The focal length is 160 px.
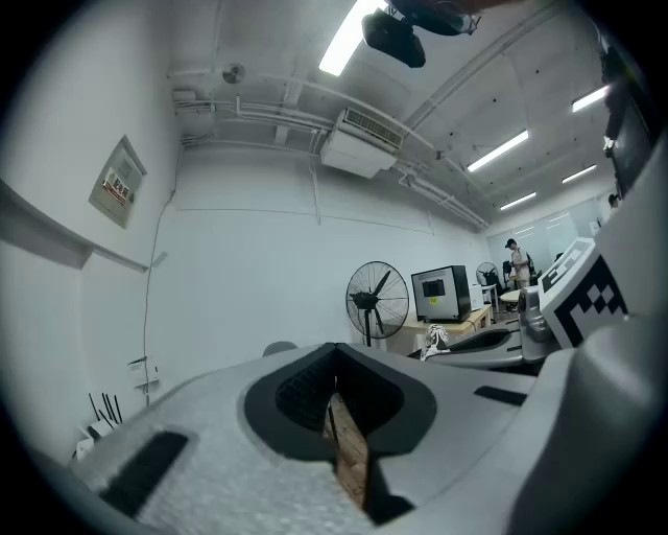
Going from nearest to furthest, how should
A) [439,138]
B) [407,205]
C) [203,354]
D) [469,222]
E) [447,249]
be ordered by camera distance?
[203,354] < [439,138] < [407,205] < [447,249] < [469,222]

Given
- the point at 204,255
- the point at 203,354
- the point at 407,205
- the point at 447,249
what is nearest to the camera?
the point at 203,354

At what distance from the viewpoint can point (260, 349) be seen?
4.472 ft

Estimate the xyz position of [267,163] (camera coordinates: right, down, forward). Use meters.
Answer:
(-0.913, -1.418, 1.839)

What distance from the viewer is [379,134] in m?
1.617

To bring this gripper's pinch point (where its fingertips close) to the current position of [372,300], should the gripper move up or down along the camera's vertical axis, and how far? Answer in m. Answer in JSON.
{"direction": "down", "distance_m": 0.266}

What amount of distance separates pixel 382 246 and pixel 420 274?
40.13 inches

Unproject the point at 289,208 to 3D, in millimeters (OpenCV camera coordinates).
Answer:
(-554, -724, 1843)

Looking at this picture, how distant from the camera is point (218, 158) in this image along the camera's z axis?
154.6 cm

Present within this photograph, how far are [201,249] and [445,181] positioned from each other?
462.1cm

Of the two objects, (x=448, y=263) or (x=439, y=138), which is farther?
(x=448, y=263)

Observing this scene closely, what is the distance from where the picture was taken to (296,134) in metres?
1.945

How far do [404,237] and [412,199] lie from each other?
1166 mm

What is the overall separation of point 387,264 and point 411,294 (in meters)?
1.188

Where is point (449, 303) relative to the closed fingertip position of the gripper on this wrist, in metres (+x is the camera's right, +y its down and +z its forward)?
(0.964, 0.257, 1.036)

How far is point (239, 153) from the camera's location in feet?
5.545

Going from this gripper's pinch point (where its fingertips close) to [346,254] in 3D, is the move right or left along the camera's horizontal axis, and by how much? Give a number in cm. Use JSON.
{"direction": "right", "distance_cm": 14.1}

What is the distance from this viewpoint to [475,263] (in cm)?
397.8

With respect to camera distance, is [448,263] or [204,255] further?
[448,263]

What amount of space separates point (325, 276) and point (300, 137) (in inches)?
85.28

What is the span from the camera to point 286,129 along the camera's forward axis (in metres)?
1.677

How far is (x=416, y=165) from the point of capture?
235.9 centimetres

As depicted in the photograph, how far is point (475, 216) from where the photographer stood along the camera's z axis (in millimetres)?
3542

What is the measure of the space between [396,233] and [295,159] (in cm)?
198.4

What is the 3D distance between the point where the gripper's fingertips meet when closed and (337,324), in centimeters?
175.2

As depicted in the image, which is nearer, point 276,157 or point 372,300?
point 372,300

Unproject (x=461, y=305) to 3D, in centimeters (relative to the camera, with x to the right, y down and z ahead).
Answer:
(106.0, 32.3, 108.5)
